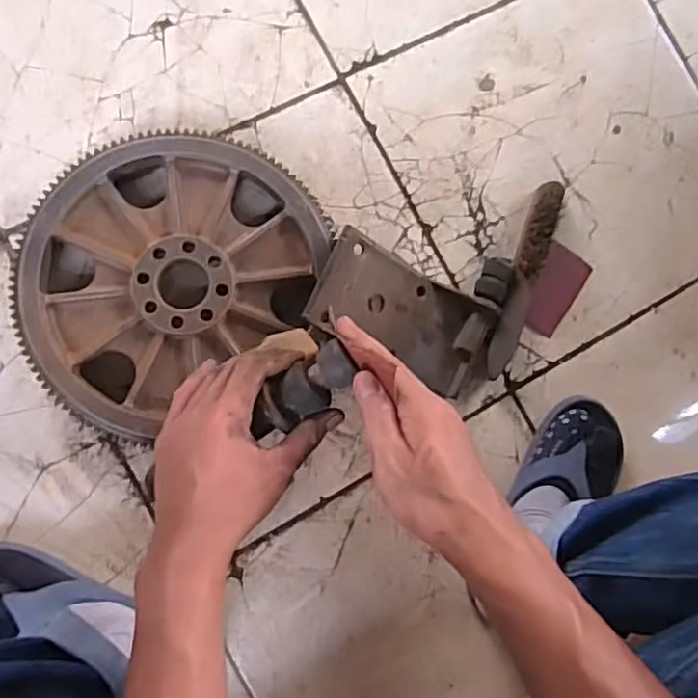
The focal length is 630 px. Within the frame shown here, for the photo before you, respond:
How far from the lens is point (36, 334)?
609 millimetres

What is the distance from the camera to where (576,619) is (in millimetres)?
327

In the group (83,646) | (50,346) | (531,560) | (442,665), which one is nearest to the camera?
(531,560)

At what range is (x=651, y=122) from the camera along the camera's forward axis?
2.517 feet

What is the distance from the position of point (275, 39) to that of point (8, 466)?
0.543 metres

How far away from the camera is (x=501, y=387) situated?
715 millimetres

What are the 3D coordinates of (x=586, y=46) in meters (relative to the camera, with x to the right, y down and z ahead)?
(0.288, -0.366, 0.766)

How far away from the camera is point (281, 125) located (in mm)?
706

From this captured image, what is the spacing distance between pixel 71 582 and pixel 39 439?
0.148 metres

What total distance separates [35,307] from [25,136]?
198 mm

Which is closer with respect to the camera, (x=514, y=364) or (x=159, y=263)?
(x=159, y=263)

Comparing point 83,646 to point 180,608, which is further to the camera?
point 83,646

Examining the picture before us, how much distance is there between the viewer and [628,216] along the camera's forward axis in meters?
0.756

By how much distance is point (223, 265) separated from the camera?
640 mm

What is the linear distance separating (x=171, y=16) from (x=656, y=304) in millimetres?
647

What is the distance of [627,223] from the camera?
755 millimetres

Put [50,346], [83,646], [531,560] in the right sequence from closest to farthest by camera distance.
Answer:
[531,560] < [83,646] < [50,346]

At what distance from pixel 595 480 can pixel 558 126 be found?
41.5cm

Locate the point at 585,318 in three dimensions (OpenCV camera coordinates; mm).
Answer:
(275, -35, 734)

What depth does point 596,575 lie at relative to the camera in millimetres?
486

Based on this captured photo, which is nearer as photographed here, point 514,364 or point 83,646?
point 83,646

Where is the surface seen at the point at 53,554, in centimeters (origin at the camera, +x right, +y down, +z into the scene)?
(-29.4, 20.5, 62.9)

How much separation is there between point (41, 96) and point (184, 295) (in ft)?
0.851
